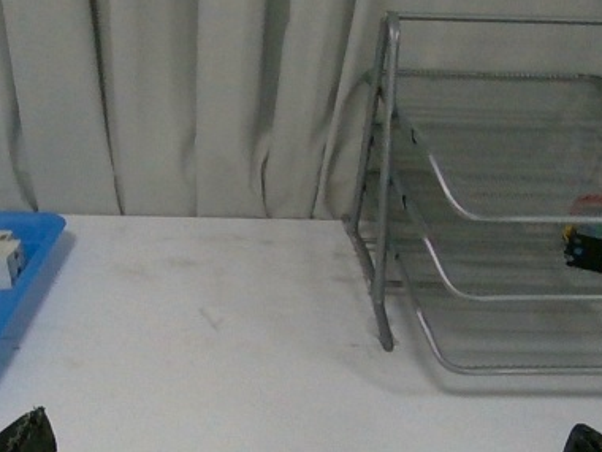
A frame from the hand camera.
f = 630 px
In the real scene, the surface at [21, 202] and the surface at [564, 400] are separated by 0.602 m, point to point.
The camera is separated from the surface at [317, 8] by 0.638 m.
Depth-wise, of the surface at [323, 162] and the surface at [11, 298], the nearer is the surface at [11, 298].
Checking the surface at [564, 400] against the surface at [233, 219], the farther from the camera turns out to be the surface at [233, 219].
The surface at [21, 202] lies at roughly 0.723 m from the camera.
The surface at [290, 227] sits 0.779 m from the camera.
The direct distance between the surface at [317, 8] and the surface at [11, 298] works out to 0.401 m.
